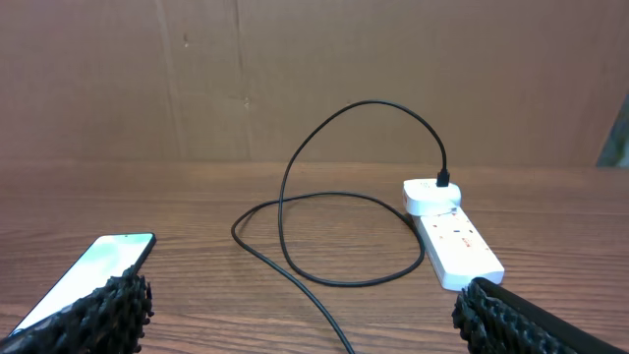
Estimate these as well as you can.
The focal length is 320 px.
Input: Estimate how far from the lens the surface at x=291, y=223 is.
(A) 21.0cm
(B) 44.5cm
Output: B
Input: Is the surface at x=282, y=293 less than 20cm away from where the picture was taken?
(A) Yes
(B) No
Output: B
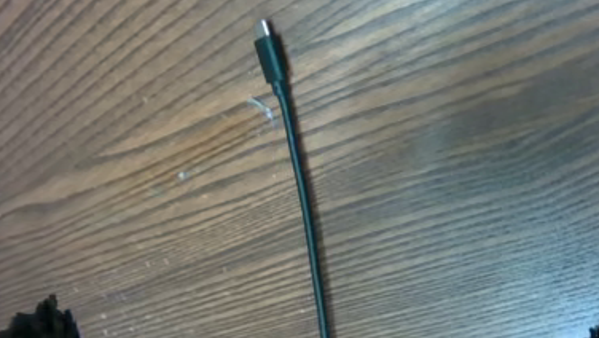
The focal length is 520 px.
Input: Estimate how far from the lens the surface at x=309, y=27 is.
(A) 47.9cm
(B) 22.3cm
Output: B
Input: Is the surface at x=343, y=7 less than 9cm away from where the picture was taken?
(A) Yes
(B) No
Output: B
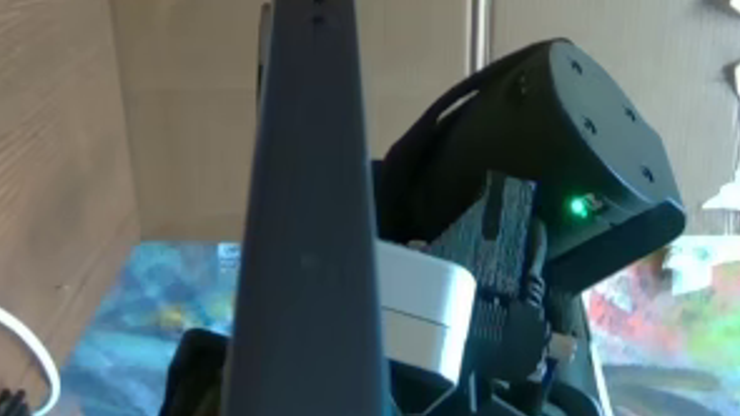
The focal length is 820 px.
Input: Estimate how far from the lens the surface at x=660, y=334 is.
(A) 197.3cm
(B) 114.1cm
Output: B
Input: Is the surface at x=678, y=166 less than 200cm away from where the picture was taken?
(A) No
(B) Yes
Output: B
